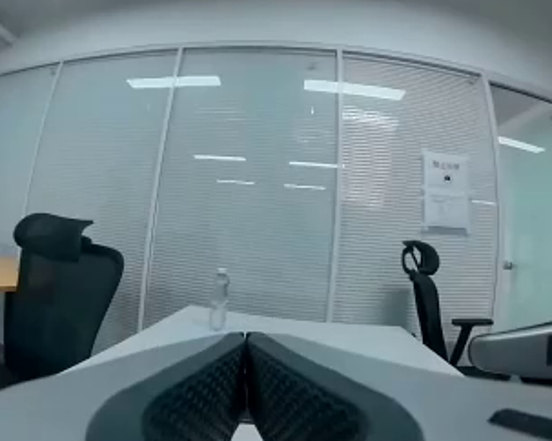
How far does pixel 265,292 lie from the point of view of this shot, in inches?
59.0in.

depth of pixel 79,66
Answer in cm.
That's 164.2cm.

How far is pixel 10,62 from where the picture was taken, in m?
Depth: 1.659m.

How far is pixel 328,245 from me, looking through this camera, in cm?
The depth is 151.9cm.

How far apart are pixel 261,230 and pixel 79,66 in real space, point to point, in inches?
Looks like 75.9in.

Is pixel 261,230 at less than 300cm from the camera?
Yes.

